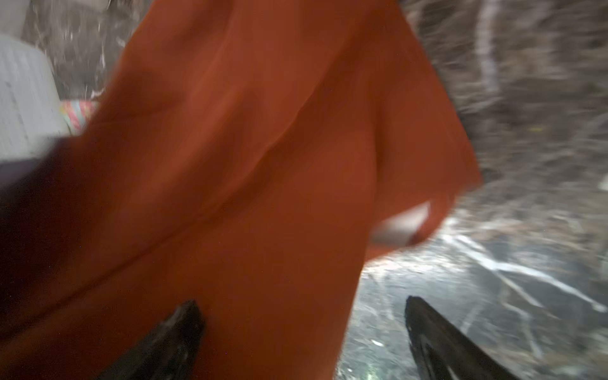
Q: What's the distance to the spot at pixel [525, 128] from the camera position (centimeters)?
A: It's 11.7 centimeters away.
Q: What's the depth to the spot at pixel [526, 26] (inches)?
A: About 4.3 inches from the camera.
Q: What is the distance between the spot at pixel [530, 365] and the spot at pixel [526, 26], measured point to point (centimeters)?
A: Straight line: 19.2 centimeters.
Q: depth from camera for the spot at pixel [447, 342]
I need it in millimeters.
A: Close to 69 millimeters.
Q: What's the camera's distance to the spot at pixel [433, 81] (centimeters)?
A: Maybe 13.1 centimeters.
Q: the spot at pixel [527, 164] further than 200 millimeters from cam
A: no
